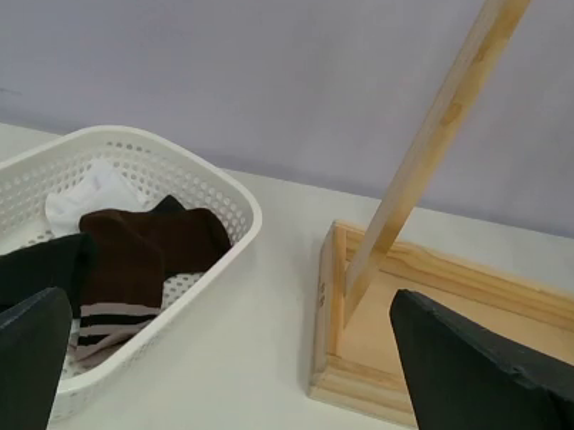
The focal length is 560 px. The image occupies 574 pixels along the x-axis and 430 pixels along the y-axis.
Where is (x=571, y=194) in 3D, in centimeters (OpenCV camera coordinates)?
(44.7, -3.2, 91.0)

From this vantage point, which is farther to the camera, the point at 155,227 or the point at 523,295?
the point at 523,295

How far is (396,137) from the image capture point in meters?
0.816

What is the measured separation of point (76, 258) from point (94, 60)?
325mm

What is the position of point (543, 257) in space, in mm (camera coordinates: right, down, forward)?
(394, 66, 886)

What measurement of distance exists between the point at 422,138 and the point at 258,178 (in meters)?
0.357

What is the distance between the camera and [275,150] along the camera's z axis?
81.0cm

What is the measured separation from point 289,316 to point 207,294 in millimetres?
95

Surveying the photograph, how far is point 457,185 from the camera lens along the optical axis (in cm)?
87.9

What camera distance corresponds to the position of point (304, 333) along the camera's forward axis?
0.598 m

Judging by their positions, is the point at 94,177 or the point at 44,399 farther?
the point at 94,177

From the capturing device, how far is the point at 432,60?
29.42 inches

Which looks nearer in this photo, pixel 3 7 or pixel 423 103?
pixel 3 7

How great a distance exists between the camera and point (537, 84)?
2.571ft

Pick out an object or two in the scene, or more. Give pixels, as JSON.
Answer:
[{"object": "white basket", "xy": [204, 291]}]

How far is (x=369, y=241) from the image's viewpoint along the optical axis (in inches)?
21.90

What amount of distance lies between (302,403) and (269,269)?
0.182 metres

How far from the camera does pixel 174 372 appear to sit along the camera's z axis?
507 mm
